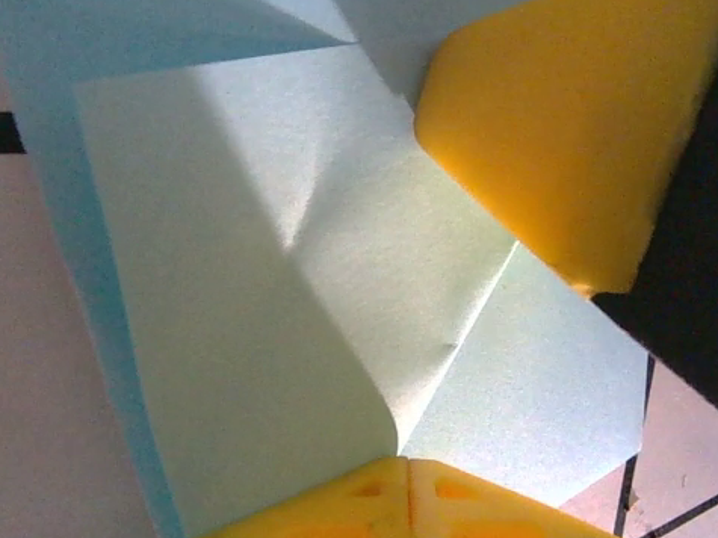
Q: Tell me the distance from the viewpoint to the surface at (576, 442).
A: The camera is 12.0 cm from the surface at (576, 442).
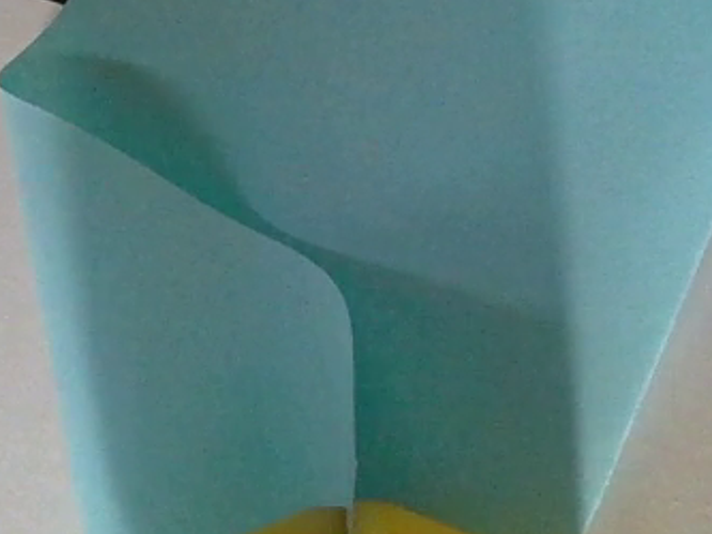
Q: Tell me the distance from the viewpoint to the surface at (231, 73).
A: The camera is 11.4 cm from the surface at (231, 73).
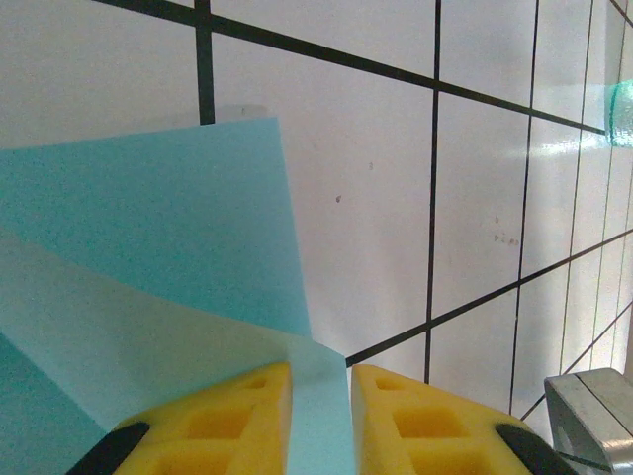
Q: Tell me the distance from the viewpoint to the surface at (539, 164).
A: The camera is 23.9 cm from the surface at (539, 164).
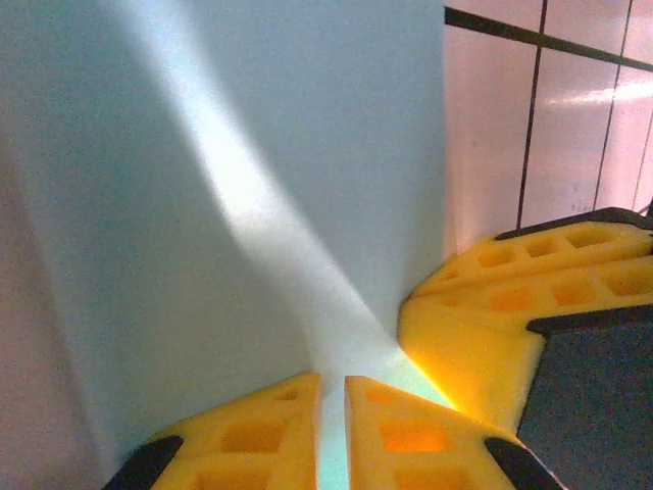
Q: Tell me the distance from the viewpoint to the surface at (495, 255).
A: The camera is 12.1 cm from the surface at (495, 255).
